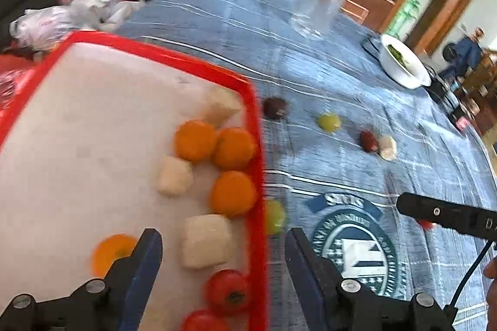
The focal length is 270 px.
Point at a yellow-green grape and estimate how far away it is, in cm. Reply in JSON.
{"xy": [275, 214], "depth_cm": 20.4}
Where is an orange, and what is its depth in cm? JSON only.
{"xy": [232, 198], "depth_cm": 18.6}
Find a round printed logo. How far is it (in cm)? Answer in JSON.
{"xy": [348, 237], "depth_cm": 23.2}
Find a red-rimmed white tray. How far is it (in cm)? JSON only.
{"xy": [63, 176], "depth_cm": 17.0}
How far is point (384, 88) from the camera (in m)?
0.384
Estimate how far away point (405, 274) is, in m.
0.223
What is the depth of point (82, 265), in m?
0.145
